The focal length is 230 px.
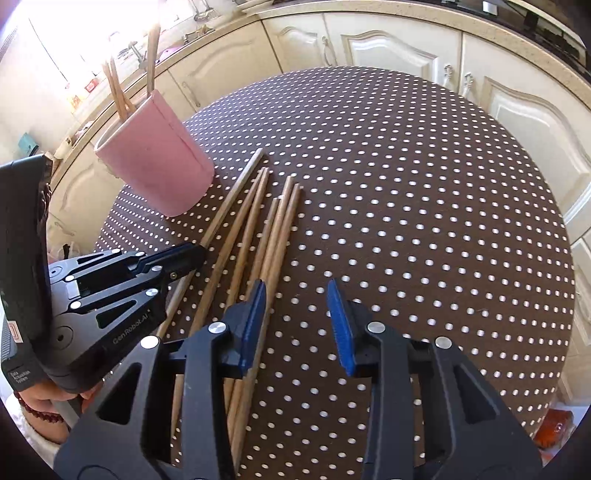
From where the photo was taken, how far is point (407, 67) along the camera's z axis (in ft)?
1.24

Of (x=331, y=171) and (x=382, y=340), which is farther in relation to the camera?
(x=331, y=171)

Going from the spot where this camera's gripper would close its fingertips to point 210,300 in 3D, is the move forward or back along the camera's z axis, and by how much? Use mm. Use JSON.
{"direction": "forward", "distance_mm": 21}

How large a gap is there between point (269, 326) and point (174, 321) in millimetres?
83

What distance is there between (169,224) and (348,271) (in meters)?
0.18

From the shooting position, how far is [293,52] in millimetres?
686

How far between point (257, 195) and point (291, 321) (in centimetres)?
10.2

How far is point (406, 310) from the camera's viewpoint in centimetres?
11.4

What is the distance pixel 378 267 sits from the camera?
13.2 cm

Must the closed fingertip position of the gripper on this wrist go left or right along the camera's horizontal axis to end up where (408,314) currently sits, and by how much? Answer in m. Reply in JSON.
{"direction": "right", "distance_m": 0.063}

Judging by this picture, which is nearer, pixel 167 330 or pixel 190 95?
pixel 167 330

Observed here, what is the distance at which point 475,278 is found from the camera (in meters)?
0.11

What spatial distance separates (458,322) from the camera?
0.10 metres

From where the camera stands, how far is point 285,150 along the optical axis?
205mm

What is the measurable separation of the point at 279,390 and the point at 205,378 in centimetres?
8.3

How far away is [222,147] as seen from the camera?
24.0 centimetres

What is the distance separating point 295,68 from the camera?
0.78m

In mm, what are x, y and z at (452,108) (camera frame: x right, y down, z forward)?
(168, -129, 177)

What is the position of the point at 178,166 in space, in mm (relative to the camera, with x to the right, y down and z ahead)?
(-103, -54, 175)

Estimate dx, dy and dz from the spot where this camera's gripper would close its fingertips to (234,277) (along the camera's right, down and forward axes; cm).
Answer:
(-4.4, -0.2, 2.3)

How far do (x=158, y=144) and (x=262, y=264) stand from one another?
0.419ft

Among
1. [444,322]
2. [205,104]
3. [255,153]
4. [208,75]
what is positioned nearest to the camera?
[444,322]

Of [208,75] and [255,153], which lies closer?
[255,153]

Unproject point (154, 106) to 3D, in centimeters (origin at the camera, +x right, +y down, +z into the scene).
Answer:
(-11.3, -9.7, 13.6)

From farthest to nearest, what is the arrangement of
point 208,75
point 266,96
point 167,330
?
point 208,75 > point 266,96 > point 167,330

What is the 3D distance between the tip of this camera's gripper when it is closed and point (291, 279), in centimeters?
1.5

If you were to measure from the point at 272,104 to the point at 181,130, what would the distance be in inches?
5.30
